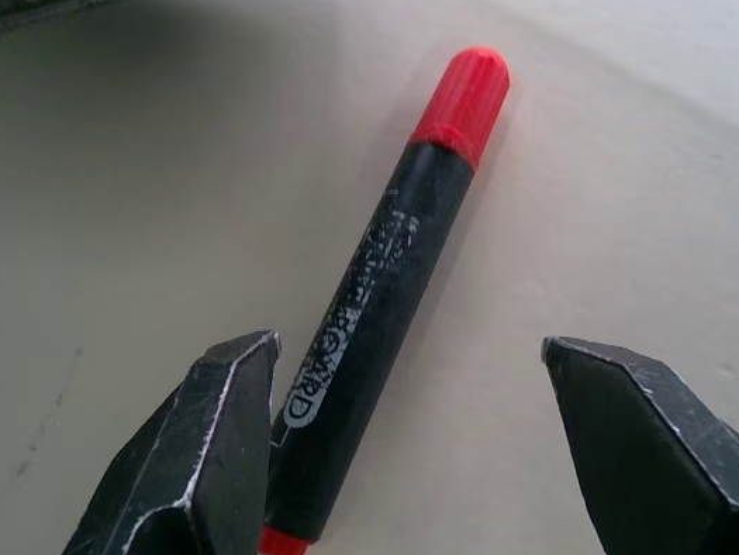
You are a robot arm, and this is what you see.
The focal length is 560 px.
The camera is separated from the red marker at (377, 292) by 12.7 centimeters.
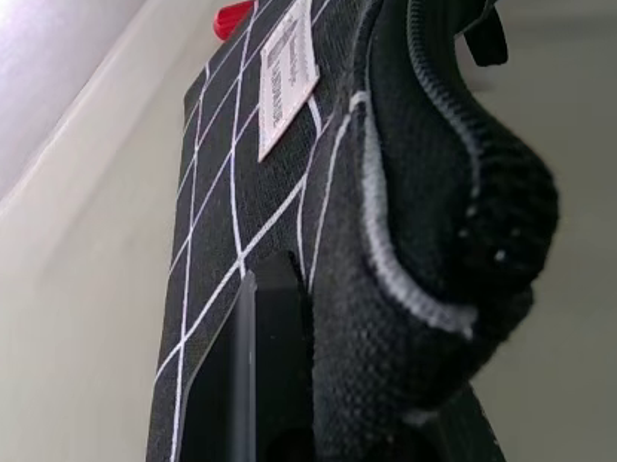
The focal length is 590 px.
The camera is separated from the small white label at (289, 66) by 14.9 centimeters.
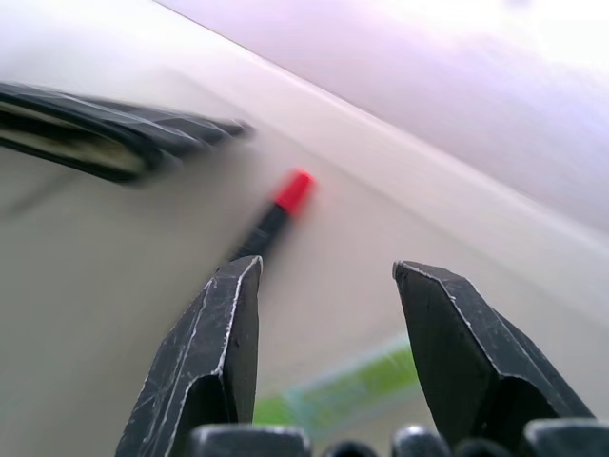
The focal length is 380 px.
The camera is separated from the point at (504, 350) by 6.2 centimeters.
